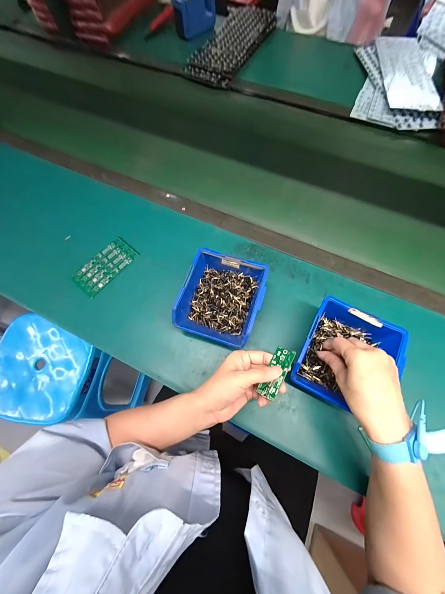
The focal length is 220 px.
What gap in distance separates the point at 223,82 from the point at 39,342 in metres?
0.909

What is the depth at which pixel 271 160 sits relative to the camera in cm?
53.1

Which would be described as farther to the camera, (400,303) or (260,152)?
(260,152)

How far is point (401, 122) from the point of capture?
538 mm

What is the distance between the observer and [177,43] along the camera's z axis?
81.4cm

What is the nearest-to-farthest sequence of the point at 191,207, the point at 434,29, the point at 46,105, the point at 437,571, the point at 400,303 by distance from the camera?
the point at 437,571 < the point at 400,303 < the point at 191,207 < the point at 46,105 < the point at 434,29

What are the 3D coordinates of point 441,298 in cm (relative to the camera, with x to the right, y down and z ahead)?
(37.8, 0.2, 38.9)

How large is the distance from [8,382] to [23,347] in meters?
0.095

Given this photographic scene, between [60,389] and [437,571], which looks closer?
[437,571]

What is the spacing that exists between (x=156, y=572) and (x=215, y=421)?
145 mm

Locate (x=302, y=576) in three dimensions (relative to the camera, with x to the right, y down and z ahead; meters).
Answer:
(0.069, 0.240, 0.193)

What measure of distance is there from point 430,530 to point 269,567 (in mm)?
178

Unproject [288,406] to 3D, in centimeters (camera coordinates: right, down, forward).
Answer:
(9.9, 16.4, 33.6)

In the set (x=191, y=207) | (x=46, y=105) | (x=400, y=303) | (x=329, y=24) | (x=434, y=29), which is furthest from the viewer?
(x=329, y=24)

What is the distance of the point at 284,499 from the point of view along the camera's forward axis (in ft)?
1.563

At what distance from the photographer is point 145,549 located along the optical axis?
0.424 feet

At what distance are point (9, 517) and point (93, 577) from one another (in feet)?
0.291

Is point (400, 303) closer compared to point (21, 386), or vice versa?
point (400, 303)

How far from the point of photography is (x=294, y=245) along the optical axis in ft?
1.447

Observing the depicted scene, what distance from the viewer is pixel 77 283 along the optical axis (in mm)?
420

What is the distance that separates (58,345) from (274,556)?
69.2 centimetres

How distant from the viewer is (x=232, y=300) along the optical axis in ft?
1.188

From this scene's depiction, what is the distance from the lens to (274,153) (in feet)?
1.733
